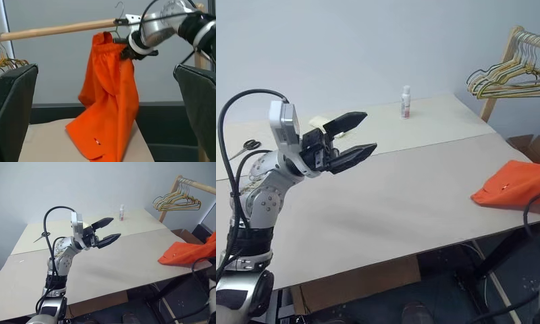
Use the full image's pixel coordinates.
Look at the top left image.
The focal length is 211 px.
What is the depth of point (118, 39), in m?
0.540
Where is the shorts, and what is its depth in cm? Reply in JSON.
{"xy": [111, 102], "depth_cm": 58.3}
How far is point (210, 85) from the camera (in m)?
0.076
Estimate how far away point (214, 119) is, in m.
0.074
